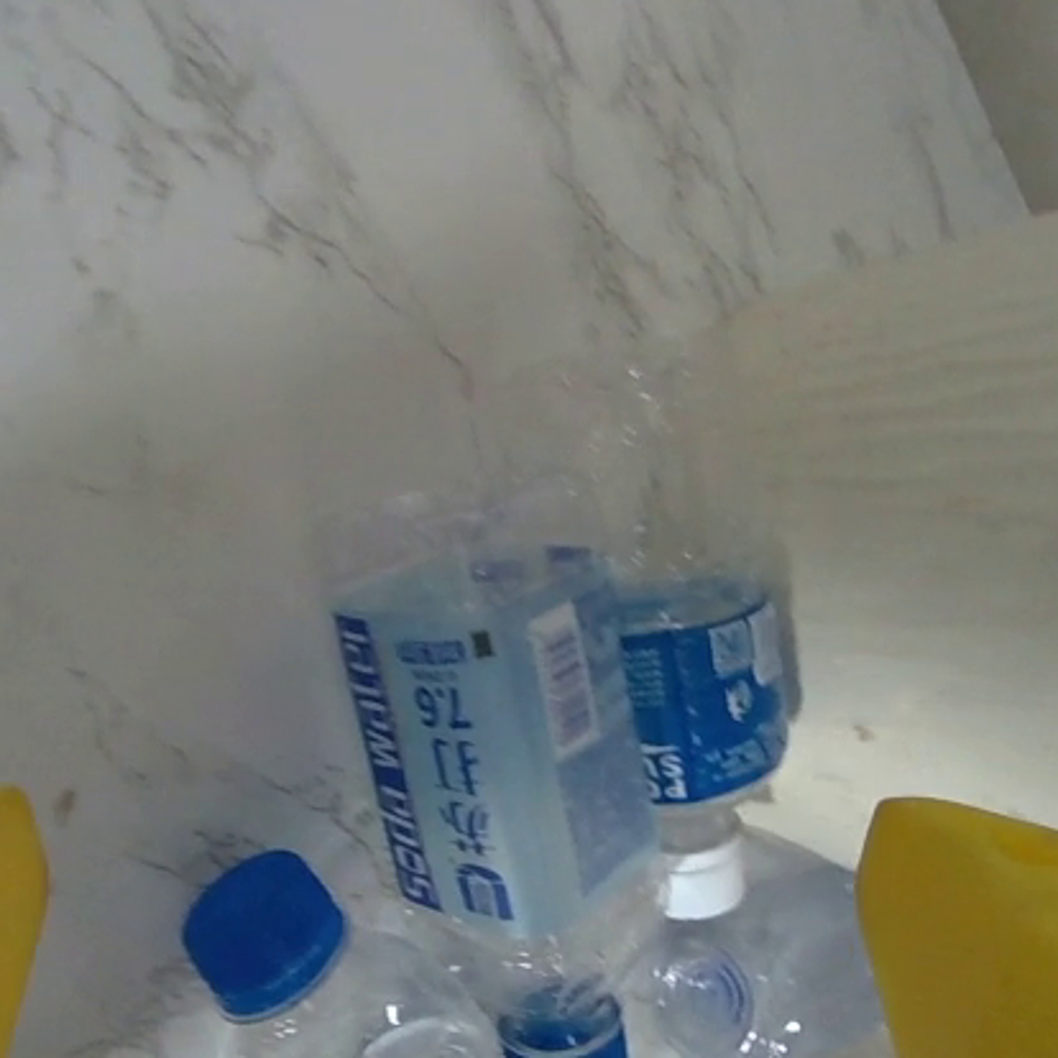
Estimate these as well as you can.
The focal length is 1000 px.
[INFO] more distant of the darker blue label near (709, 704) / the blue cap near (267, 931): darker blue label
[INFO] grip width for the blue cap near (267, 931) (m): 0.029
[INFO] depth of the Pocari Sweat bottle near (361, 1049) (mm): 249
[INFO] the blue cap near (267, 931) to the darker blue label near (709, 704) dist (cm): 12.2
